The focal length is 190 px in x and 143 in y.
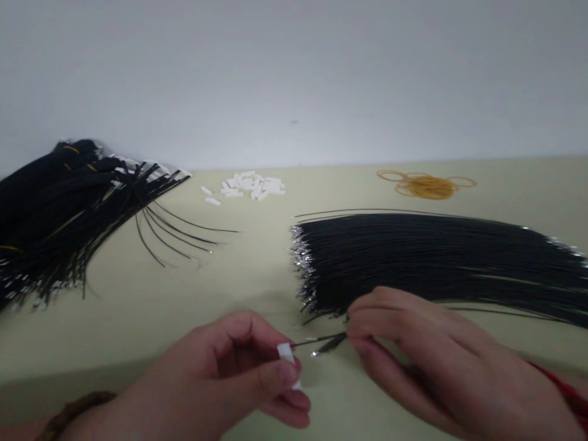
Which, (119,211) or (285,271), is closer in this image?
(285,271)

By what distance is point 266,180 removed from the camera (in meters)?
0.381

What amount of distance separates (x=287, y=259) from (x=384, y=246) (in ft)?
0.401

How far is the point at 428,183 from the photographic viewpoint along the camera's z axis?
401 millimetres

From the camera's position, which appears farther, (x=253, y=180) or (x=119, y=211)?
(x=253, y=180)

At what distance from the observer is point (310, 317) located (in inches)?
7.28

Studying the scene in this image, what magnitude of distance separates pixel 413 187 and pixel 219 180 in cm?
35.7

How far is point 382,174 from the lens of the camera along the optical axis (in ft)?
1.446

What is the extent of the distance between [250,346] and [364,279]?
13.8 centimetres

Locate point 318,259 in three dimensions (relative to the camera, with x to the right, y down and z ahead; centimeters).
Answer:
(2.6, 6.1, 23.7)

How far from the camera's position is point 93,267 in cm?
19.1

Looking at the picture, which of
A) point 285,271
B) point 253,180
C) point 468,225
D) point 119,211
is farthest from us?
point 253,180

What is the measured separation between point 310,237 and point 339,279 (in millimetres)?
77

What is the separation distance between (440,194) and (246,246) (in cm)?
35.2

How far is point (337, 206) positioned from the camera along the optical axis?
34.0cm

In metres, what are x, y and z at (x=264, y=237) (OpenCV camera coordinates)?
(-0.041, 0.031, 0.265)

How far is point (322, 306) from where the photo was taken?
0.194 m

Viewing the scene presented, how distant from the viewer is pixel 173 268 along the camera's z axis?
0.207 m

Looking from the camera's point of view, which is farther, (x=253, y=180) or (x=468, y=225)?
(x=253, y=180)

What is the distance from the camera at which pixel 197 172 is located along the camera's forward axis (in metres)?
0.391

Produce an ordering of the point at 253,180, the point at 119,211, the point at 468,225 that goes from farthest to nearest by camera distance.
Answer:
the point at 253,180 → the point at 468,225 → the point at 119,211

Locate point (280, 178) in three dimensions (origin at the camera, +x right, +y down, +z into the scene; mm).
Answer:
(-30, -112, 393)

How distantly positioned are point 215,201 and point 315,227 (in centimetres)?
17.4
